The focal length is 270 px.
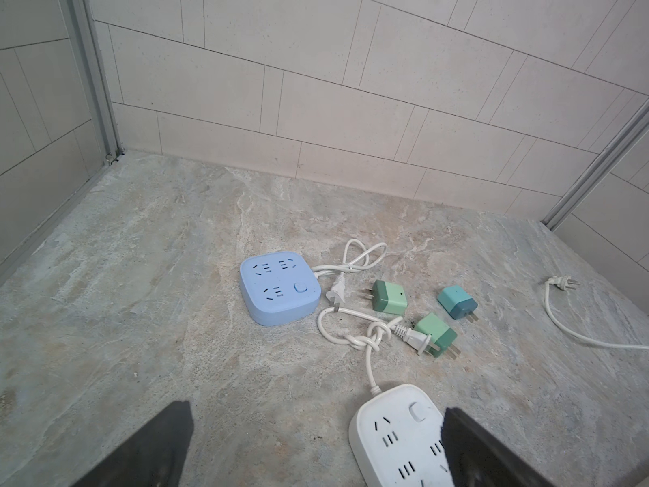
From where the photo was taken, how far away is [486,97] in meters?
0.646

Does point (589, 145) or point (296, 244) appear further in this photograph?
point (589, 145)

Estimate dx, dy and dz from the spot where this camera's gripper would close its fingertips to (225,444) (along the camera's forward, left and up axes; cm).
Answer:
(14.8, 8.8, -11.7)

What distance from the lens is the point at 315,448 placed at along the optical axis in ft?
0.838

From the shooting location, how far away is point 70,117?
47.9cm

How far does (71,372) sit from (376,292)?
0.362m

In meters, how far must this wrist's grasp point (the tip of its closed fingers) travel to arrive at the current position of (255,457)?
0.203

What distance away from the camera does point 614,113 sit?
27.61 inches

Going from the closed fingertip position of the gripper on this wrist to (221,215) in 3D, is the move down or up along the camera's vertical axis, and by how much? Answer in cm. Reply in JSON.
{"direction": "up", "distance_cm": 10.1}

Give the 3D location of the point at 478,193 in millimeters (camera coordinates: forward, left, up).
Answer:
(798, -440, 129)

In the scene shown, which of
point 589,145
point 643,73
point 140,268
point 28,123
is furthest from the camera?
point 589,145

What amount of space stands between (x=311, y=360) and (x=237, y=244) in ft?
0.711

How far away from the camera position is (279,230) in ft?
1.623

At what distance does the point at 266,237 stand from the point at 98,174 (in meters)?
0.371

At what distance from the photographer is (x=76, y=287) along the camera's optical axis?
315 millimetres

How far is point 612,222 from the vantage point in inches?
29.11

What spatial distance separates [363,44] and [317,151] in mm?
215

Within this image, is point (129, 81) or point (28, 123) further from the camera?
point (129, 81)

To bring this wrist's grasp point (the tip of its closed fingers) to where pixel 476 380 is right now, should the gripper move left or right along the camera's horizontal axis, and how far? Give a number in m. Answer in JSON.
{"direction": "right", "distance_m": 0.207}

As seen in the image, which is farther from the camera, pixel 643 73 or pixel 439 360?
pixel 643 73

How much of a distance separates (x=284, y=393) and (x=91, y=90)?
2.019ft

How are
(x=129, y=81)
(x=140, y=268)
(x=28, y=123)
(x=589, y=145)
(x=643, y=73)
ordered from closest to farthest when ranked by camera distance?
1. (x=140, y=268)
2. (x=28, y=123)
3. (x=129, y=81)
4. (x=643, y=73)
5. (x=589, y=145)

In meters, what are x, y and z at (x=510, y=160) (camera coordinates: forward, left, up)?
(0.748, -0.493, 0.202)

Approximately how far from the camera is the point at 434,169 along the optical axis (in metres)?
0.738

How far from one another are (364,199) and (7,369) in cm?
61.4

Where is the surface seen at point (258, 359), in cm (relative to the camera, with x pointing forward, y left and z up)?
(30.6, 7.7, -12.6)

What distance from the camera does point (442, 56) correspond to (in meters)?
0.586
